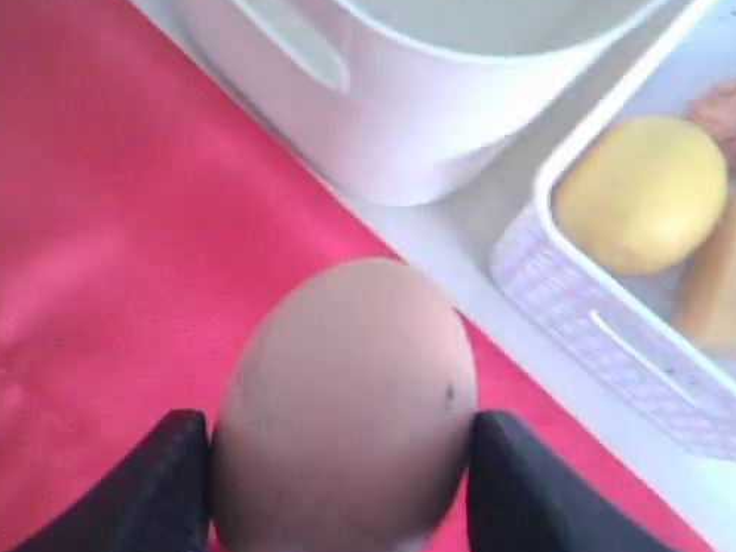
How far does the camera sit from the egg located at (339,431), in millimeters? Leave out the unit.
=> 102
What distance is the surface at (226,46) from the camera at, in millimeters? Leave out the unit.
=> 270
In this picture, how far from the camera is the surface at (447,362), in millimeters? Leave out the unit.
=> 112
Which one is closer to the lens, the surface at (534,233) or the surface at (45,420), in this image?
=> surface at (534,233)
